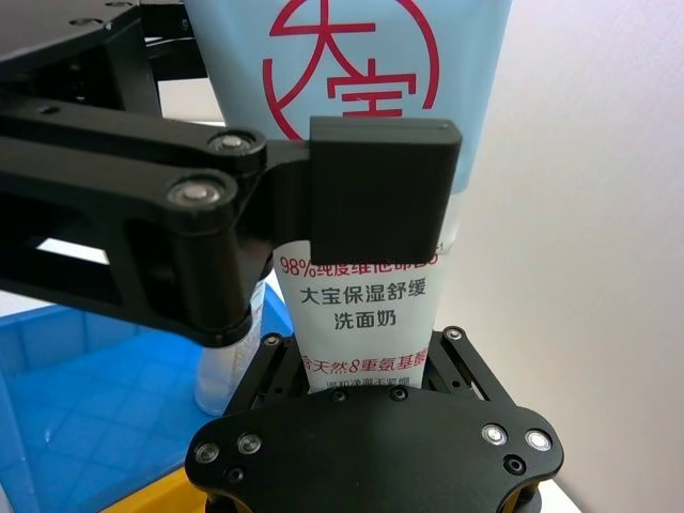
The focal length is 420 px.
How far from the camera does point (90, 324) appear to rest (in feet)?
1.246

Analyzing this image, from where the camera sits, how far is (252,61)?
0.268 ft

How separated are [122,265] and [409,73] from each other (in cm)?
6.4

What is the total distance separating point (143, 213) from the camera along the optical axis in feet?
0.207

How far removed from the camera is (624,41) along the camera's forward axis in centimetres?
35.0

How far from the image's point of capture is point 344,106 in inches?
3.38

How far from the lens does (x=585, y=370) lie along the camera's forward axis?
16.14 inches

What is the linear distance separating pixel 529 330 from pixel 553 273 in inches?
2.84

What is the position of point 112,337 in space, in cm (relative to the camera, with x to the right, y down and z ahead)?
(-22.3, 7.9, 40.3)

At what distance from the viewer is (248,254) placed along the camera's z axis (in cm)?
7.7

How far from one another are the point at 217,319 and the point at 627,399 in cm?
43.7

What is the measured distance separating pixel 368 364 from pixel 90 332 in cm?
36.0

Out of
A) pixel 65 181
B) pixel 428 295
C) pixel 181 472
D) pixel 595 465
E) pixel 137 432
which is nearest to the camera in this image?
pixel 65 181

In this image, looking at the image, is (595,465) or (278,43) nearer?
(278,43)

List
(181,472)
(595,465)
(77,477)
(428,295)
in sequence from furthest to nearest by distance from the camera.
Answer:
(595,465)
(77,477)
(181,472)
(428,295)

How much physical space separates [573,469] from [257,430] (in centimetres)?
46.1

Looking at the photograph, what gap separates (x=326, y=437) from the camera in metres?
0.110

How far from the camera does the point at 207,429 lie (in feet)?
0.373

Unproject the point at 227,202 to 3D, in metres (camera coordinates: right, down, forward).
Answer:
(-0.018, -0.008, 0.064)

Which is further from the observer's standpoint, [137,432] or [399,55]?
[137,432]

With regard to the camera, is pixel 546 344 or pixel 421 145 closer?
pixel 421 145

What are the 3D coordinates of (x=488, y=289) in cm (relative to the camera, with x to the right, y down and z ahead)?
(16.7, 3.9, 48.4)
